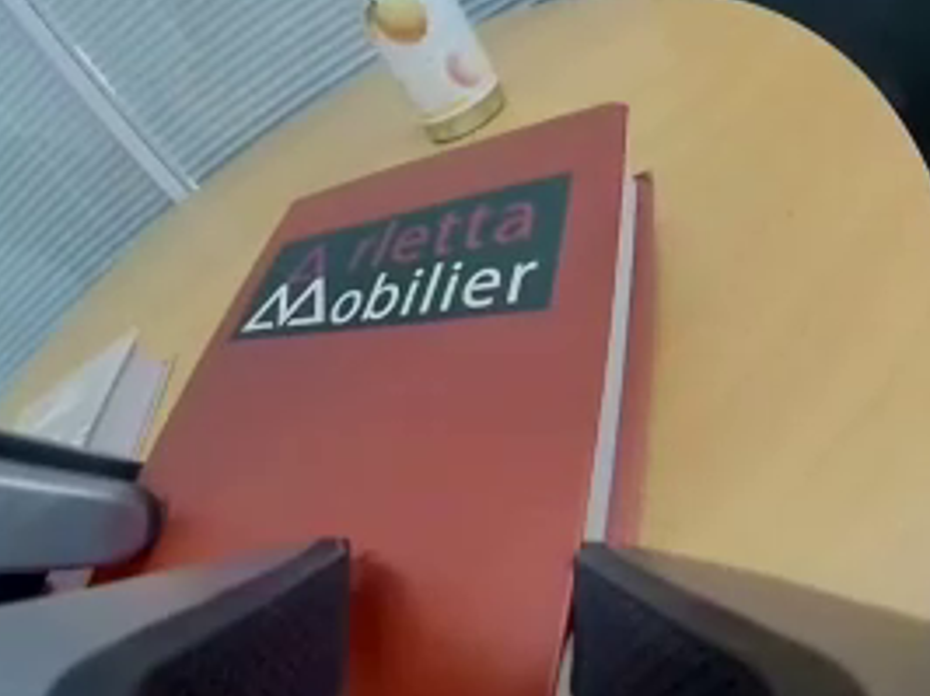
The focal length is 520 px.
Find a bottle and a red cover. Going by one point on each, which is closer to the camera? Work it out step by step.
Bottle: pixel (414, 19), depth ≈ 33.8 cm
Red cover: pixel (435, 435), depth ≈ 12.2 cm
Compare the depths: 12.2 < 33.8
Answer: red cover
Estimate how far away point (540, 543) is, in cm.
10.3
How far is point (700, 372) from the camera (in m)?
0.160
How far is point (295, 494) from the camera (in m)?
0.126
